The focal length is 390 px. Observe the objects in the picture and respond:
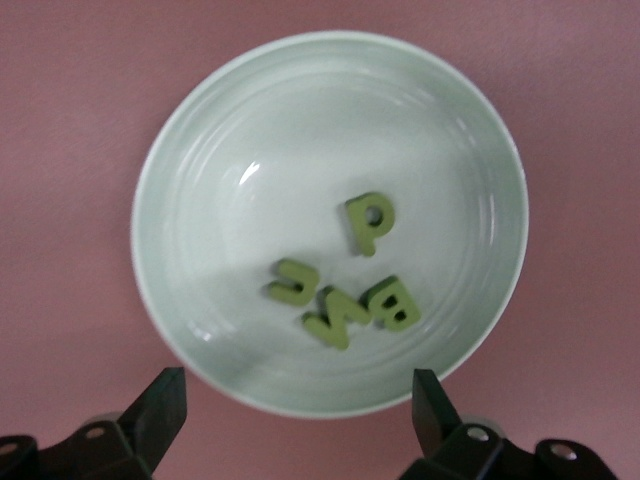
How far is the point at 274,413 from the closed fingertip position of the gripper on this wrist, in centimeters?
10.1

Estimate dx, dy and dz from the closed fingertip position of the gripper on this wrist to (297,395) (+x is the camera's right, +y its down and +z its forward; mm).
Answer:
(-5, 26, 62)

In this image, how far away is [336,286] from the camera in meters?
0.23

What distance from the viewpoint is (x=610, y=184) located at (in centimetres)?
23.5

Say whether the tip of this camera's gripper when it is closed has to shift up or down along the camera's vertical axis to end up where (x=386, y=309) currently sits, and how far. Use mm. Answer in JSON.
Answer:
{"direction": "up", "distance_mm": 25}

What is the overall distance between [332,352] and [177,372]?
0.368 feet

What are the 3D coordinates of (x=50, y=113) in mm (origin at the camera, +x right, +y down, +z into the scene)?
(-132, -63, 186)

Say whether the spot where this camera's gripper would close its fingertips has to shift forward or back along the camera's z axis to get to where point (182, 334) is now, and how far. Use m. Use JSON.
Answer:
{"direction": "forward", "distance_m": 0.037}

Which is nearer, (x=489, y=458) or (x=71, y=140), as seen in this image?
(x=489, y=458)

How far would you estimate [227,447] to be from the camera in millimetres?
254

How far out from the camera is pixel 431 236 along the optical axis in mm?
224

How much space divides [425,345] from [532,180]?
117 millimetres

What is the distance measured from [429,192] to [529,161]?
0.06 m

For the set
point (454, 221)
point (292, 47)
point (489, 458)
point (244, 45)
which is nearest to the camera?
point (489, 458)

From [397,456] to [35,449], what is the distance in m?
0.24

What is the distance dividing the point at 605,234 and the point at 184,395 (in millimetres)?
260

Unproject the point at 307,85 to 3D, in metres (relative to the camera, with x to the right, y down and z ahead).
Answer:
(-0.008, -0.078, 0.189)

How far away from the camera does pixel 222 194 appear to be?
202mm

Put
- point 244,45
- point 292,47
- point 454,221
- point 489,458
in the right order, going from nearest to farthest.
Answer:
point 489,458
point 292,47
point 244,45
point 454,221

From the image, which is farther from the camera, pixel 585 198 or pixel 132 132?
pixel 585 198

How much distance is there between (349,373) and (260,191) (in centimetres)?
12.2

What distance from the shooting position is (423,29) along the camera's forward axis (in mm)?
197

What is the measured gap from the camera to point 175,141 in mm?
177

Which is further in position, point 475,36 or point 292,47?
point 475,36

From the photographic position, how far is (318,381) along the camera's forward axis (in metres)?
0.23

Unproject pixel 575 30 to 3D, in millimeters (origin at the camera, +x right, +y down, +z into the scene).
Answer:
(135, -115, 206)

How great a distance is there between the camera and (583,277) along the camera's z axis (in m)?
0.25
